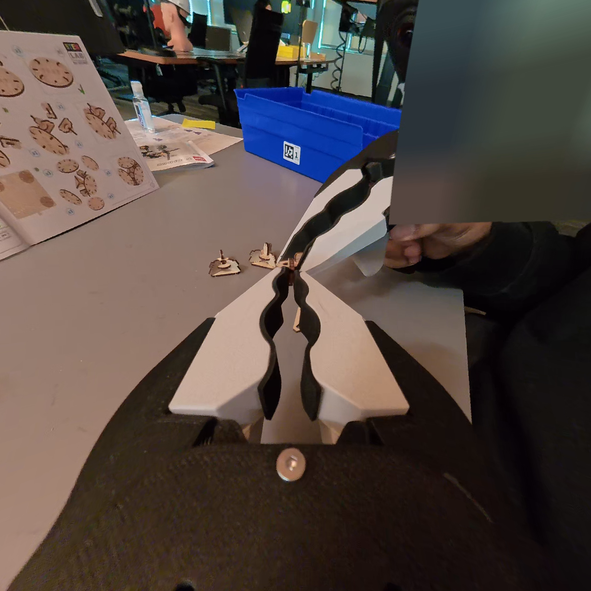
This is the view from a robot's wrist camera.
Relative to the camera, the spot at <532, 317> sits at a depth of 225 millimetres.
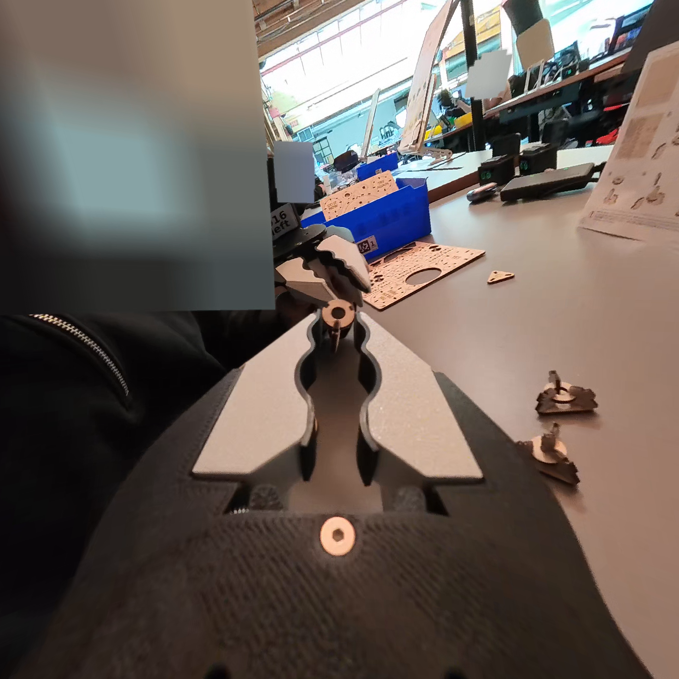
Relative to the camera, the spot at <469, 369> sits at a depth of 245 millimetres.
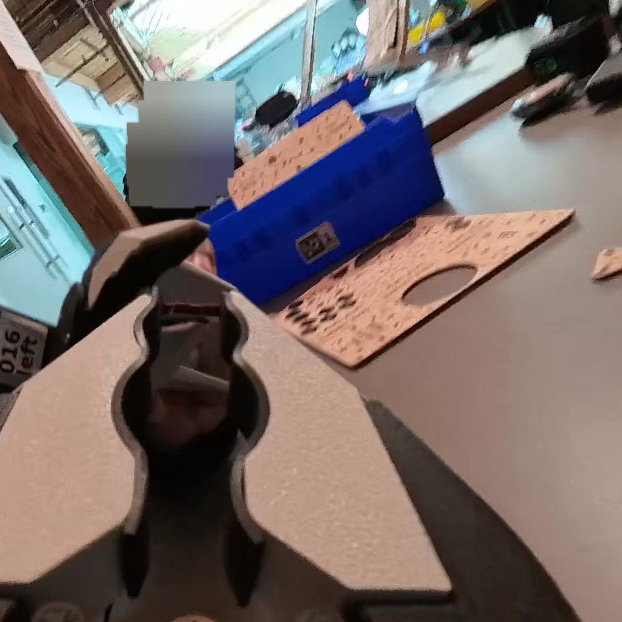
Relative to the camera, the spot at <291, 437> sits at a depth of 86 millimetres.
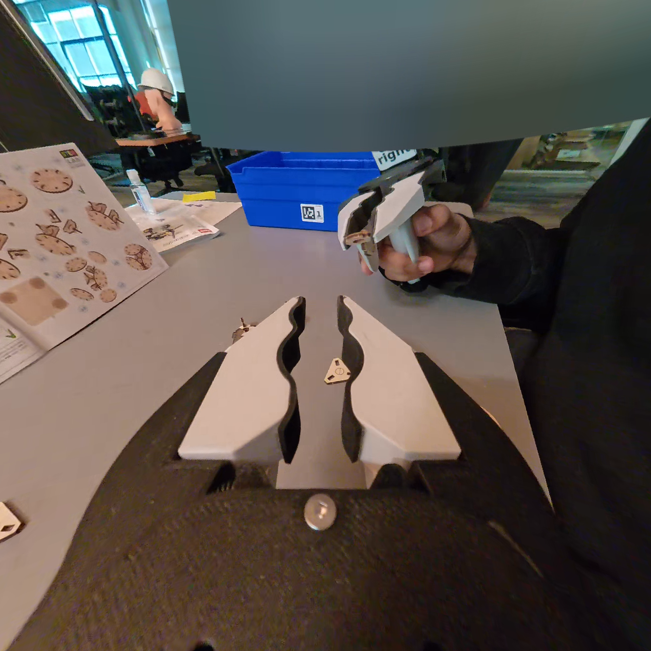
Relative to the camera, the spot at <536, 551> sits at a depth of 49 millimetres.
